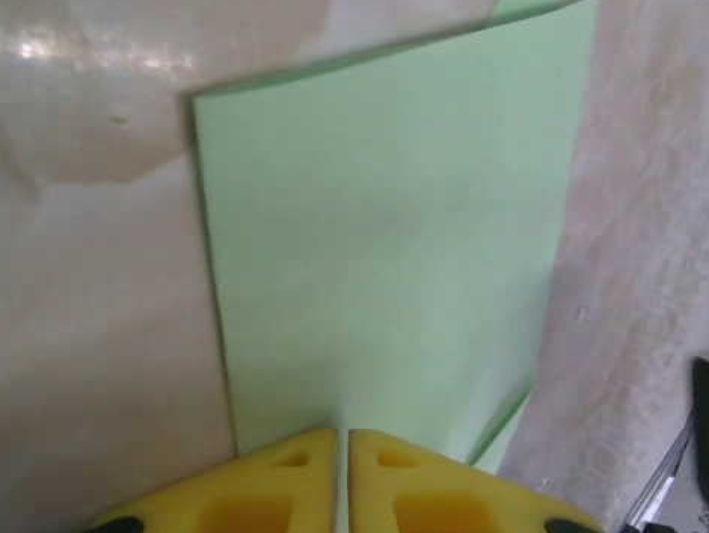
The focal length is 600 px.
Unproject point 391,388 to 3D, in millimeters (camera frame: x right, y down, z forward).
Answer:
(6, 21, 106)

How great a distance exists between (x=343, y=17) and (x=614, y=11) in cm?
8.6

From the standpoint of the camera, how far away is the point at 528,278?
13.9 cm

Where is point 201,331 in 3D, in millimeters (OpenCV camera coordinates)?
(-17, 7, 68)

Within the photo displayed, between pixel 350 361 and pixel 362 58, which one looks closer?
pixel 362 58

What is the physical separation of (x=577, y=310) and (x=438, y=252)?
93mm

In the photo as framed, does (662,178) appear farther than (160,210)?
Yes

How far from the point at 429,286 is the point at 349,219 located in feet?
0.092

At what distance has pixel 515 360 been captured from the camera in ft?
0.492

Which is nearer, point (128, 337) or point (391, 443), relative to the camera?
point (128, 337)

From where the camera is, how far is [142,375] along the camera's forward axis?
6.3 cm

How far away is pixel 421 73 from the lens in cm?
8.2

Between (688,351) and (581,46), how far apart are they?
1.190ft

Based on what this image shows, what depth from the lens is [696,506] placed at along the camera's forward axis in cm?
65.0

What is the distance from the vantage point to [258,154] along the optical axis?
2.56 inches

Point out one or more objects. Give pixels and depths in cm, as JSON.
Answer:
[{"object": "glossy beige marbled desk", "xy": [49, 41], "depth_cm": 4.5}]

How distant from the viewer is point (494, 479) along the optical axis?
7.5cm

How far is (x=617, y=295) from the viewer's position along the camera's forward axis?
0.209m
